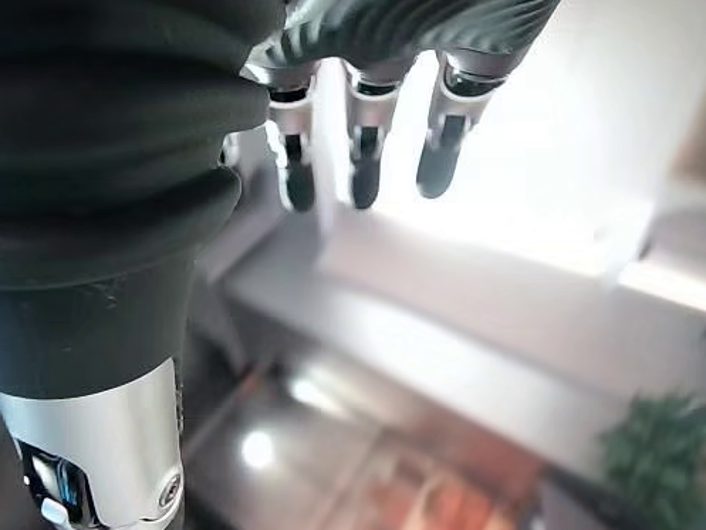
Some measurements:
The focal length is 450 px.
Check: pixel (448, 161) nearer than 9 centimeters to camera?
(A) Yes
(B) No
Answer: B
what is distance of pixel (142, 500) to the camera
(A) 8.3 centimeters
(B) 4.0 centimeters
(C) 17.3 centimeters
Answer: A
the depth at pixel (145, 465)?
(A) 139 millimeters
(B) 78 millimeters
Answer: B
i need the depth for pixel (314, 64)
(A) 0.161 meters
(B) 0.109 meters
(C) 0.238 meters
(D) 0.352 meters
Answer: B
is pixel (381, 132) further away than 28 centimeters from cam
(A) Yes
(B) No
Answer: B
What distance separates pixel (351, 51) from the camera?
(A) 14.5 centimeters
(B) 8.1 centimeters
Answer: B
